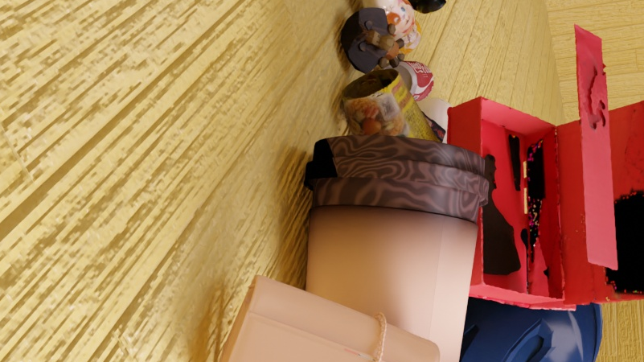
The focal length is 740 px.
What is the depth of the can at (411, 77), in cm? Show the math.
Edges: (390, 61), (425, 97)
Real size ~ 6.5 cm
Size in the image = sqrt((425 - 390)**2 + (97 - 61)**2) = 50 px
Distance from the camera = focal length * real size / size in the image = 740 * 6.5 / 50 = 96.2 cm
